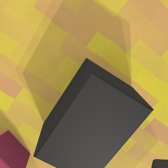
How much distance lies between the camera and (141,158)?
0.19m

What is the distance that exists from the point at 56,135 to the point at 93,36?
8.5 centimetres

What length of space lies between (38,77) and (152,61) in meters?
0.10

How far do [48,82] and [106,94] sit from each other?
0.07 metres

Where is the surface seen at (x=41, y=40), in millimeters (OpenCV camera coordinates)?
(-36, -37, 147)

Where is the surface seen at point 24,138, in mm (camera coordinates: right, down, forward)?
(-60, 55, 176)

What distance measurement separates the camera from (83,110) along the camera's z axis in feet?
0.38

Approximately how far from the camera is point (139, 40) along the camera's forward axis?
5.97 inches

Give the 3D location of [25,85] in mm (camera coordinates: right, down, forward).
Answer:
(-54, 2, 158)

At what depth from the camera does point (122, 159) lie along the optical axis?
191 mm

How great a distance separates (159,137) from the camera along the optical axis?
0.603 feet

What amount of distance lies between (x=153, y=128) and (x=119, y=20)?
0.11 m

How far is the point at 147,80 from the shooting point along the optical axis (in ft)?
0.54

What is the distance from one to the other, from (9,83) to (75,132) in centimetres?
7.9

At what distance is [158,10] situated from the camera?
14.5 cm

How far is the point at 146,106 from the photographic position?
118 millimetres

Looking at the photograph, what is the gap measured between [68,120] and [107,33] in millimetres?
79

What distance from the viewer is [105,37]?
0.489 feet
